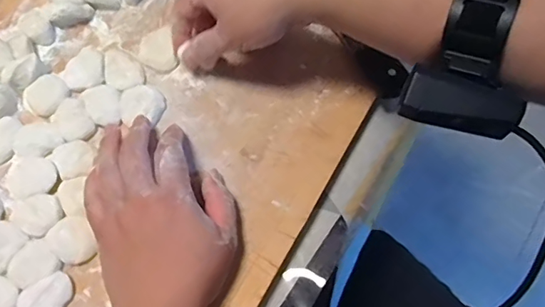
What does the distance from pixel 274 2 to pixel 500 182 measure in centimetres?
108.1

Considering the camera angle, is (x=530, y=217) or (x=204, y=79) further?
(x=530, y=217)

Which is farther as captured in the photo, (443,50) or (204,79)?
(204,79)

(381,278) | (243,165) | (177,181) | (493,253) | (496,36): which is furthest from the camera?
(493,253)

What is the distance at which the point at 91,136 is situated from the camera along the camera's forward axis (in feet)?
1.297

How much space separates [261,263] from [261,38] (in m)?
0.165

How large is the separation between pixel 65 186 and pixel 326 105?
0.718ft

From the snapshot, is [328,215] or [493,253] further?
[493,253]

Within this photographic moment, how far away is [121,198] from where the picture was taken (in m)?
0.336

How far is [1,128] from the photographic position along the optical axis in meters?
0.386

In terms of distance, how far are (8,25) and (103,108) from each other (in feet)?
0.439

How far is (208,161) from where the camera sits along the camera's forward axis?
15.67 inches

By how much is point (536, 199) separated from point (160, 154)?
1144 mm

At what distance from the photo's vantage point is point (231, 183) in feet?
1.288

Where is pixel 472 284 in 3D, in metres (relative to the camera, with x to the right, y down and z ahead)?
(0.442, 0.289, 1.151)

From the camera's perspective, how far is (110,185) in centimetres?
34.2

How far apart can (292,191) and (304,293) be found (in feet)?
0.249

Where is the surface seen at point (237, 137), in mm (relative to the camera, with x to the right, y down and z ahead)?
(-29, -14, 409)

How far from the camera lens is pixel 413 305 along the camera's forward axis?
61.8 cm

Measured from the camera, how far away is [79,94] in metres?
0.403

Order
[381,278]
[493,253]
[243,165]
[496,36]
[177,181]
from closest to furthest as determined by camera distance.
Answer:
[496,36] → [177,181] → [243,165] → [381,278] → [493,253]

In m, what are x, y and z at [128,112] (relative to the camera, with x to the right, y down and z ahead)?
(-0.118, -0.034, 0.399)

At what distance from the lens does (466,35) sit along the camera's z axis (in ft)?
1.002
